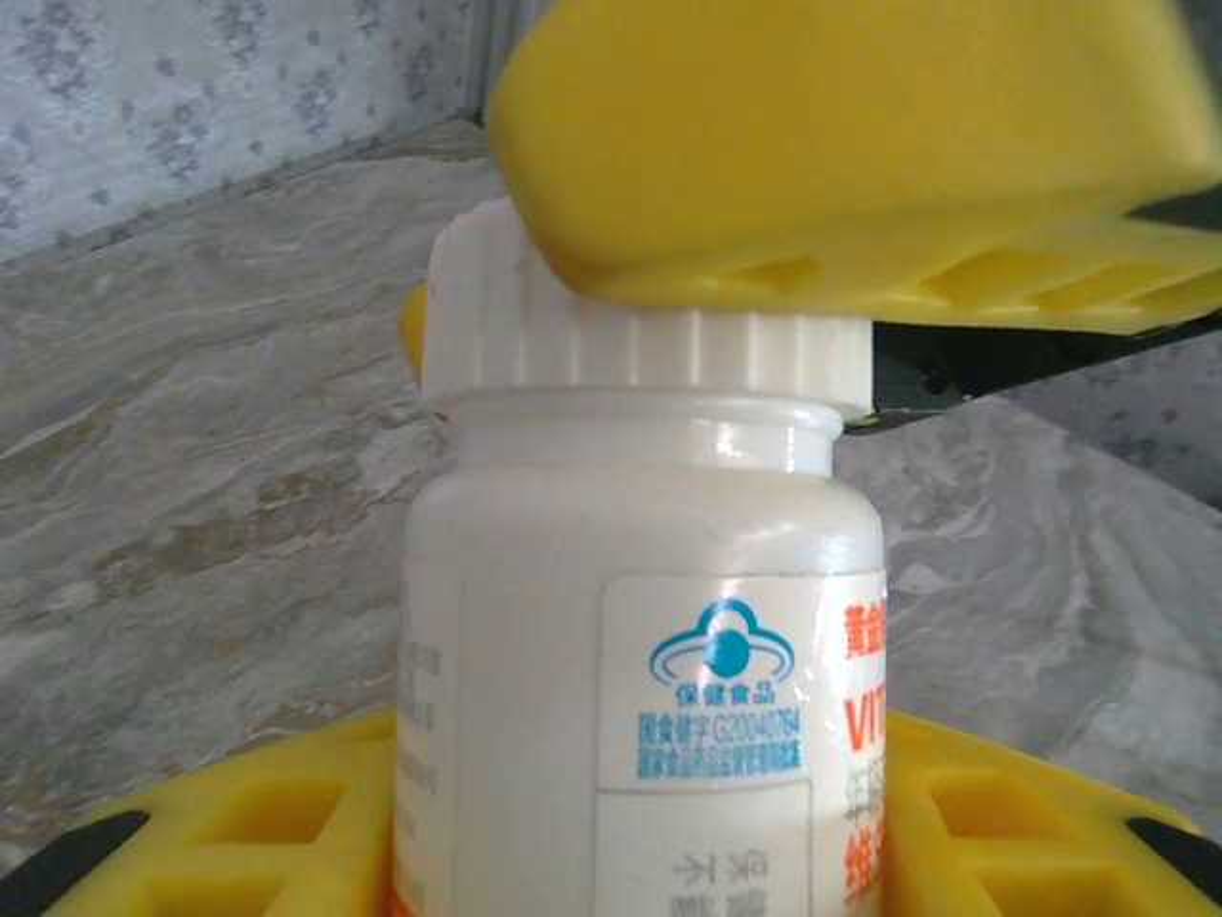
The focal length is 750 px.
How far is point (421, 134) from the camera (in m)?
0.63
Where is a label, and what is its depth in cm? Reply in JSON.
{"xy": [739, 686], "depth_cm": 5.6}
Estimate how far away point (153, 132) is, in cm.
45.8
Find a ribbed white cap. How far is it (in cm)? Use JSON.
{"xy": [506, 325], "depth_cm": 6.0}
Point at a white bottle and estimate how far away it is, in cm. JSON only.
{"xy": [642, 698], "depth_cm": 5.4}
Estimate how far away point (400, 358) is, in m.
0.44
